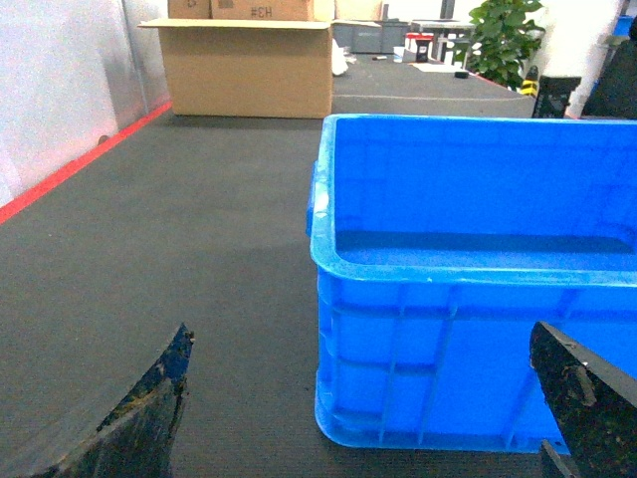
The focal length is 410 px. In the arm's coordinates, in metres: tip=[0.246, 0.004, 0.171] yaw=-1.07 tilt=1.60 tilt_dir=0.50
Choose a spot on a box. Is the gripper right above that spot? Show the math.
Box: pixel (478, 289)
Where the gripper would land: below the image
Offset right in the image ≈ 0.071 m
Offset up in the image ≈ 0.101 m
Image right, in the arm's axes = (cos(yaw), sin(yaw)) = (cos(-1.07), sin(-1.07)) = (0.480, -0.877)
Image up, in the arm's axes = (-sin(yaw), cos(yaw)) = (0.877, 0.480)
Move = offset right × image right + offset up × image up = 0.071 × (0.480, -0.877) + 0.101 × (0.877, 0.480) = (0.123, -0.014) m
Goal = tip + move = (0.246, 0.004) + (0.123, -0.014) = (0.369, -0.010) m
Length of the move = √(0.123² + (-0.014)²) = 0.124 m
Lined up (within 0.02 m)? 0.124 ≥ 0.02, so no
